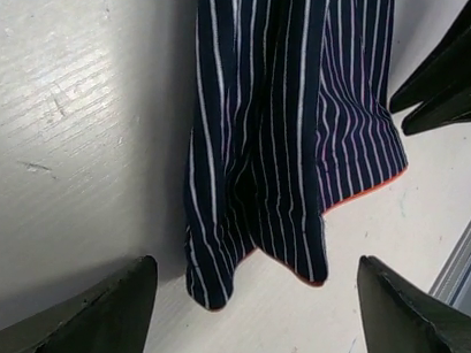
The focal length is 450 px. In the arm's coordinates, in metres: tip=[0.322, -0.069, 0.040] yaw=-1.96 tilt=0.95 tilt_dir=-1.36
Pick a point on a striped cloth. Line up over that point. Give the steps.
Striped cloth: pixel (294, 133)
Going straight down, the gripper lands at: (225, 248)
Offset right in the picture ≈ 0.022 m
Offset up in the picture ≈ 0.039 m
Picture right, in the arm's axes = (cos(yaw), sin(yaw)) = (cos(-1.96), sin(-1.96)) = (-0.379, -0.925)
Picture up, in the arm's axes = (-sin(yaw), cos(yaw)) = (0.925, -0.379)
Move = offset right · picture right + offset up · picture up = 0.022 · (-0.379, -0.925) + 0.039 · (0.925, -0.379) = (0.028, -0.035) m
Goal = tip + move = (0.322, -0.069) + (0.028, -0.035) = (0.350, -0.104) m
Distance to move = √(0.028² + (-0.035)²) = 0.045 m
Lined up before the move (within 0.02 m)? 0.045 ≥ 0.02, so no
